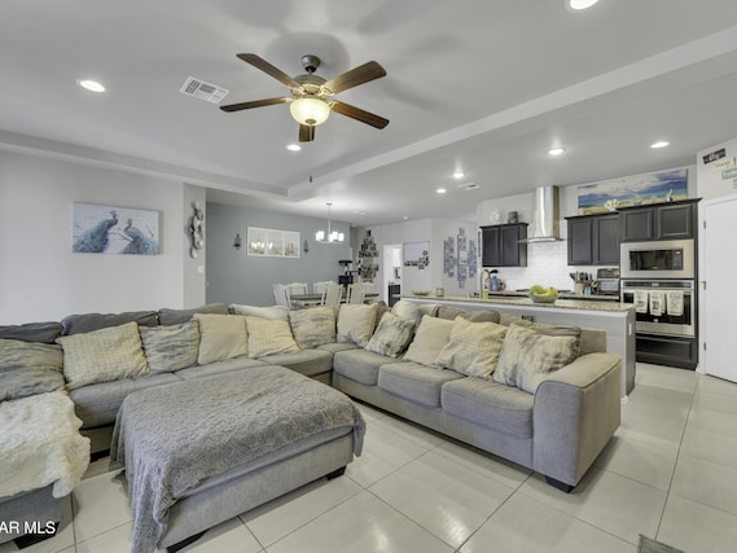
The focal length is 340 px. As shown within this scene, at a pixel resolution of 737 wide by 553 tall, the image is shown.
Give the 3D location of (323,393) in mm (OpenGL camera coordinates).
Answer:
(-281, -731, -2126)

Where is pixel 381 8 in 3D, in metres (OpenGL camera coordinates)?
(0.08, 1.52, -1.91)

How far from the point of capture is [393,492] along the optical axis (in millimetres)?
1928

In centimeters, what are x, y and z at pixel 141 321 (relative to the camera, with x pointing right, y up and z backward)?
(-198, -40, -302)

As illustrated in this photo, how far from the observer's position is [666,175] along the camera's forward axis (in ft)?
15.1

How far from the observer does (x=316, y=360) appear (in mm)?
3281

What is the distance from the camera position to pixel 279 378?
239 centimetres

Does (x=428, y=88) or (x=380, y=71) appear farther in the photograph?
(x=428, y=88)

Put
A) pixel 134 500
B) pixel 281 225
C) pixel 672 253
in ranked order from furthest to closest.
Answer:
pixel 281 225, pixel 672 253, pixel 134 500

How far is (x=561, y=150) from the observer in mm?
3965

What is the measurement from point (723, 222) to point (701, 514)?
366 cm

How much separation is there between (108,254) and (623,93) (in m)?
5.98

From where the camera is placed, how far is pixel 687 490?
188 cm

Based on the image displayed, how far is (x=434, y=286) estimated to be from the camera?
8998mm

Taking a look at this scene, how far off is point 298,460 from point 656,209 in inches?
209

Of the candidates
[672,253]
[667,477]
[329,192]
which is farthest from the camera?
[329,192]

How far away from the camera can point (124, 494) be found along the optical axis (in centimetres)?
198

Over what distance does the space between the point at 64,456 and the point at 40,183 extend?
417 cm

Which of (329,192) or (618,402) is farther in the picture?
(329,192)

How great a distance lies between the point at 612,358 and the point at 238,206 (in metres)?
7.37

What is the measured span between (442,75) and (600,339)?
2.34 meters

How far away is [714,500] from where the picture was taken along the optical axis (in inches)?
70.3

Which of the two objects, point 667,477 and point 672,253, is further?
point 672,253
